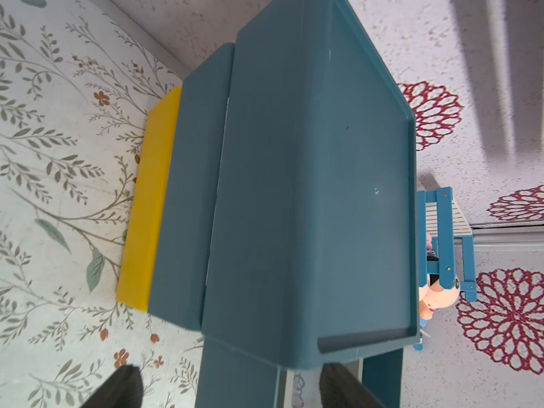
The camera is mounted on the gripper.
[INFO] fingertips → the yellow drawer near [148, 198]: 19.2 centimeters
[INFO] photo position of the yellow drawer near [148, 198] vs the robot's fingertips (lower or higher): higher
